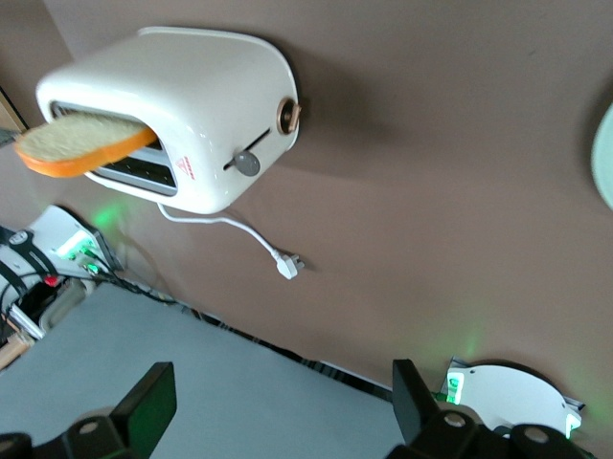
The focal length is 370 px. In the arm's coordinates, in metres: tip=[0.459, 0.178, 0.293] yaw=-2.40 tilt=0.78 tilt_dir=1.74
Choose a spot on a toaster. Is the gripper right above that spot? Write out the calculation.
Toaster: at (206, 91)
Going straight down, the gripper lands at: (447, 91)
Offset right in the image ~ -0.176 m
Offset up in the image ~ 0.018 m
Image right, in the arm's axes = (cos(yaw), sin(yaw)) = (cos(-2.40), sin(-2.40)) = (-0.737, -0.675)
Image up, in the arm's axes = (-sin(yaw), cos(yaw)) = (0.675, -0.737)
Move = offset right * image right + offset up * image up = -0.176 * (-0.737, -0.675) + 0.018 * (0.675, -0.737) = (0.142, 0.106) m
Goal = tip + move = (0.459, 0.178) + (0.142, 0.106) = (0.601, 0.284) m
Length of the move = sqrt(0.142**2 + 0.106**2) = 0.177 m
Lined up (within 0.02 m)? 0.177 >= 0.02, so no
